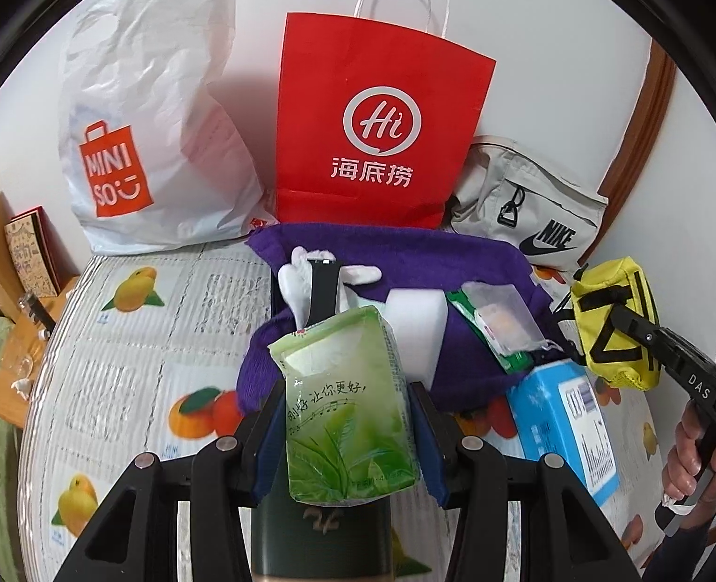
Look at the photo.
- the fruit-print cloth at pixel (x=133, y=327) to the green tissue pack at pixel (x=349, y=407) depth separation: 12.7 cm.
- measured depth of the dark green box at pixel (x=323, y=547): 10.3 cm.
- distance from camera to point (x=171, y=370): 20.6 cm.
